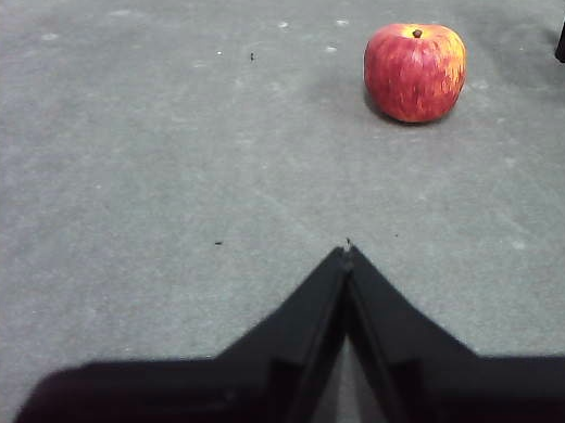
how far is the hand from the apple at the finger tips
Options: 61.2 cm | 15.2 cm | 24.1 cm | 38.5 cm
24.1 cm
